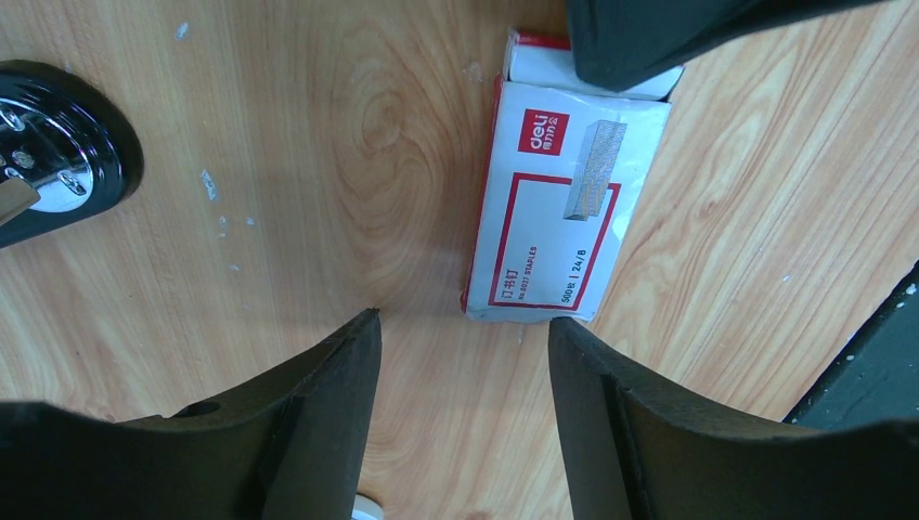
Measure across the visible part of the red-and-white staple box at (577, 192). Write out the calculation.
Physical span ≈ 3.9 cm
Edge pixels: (487, 171), (636, 206)
Span in the image = √((636 − 487)² + (206 − 171)²) = 153 px
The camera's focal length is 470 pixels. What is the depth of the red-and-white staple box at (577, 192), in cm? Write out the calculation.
Distance = focal length × physical span / span in the image = 470 × 3.9 / 153 = 12.0 cm
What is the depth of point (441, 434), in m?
0.191
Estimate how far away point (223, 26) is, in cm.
10.2
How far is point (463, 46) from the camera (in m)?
0.105
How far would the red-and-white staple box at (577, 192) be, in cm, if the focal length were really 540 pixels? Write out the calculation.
Distance = focal length × physical span / span in the image = 540 × 3.9 / 153 = 13.8 cm
